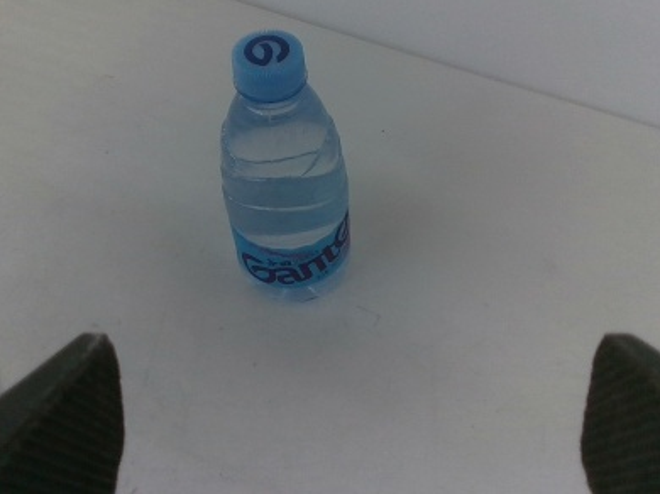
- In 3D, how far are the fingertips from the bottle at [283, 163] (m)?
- Approx. 0.243 meters
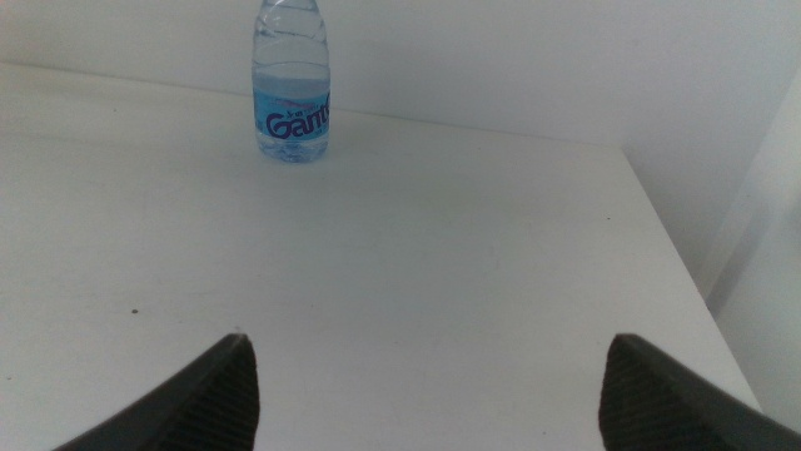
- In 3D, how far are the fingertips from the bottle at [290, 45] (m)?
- Approx. 0.396 meters
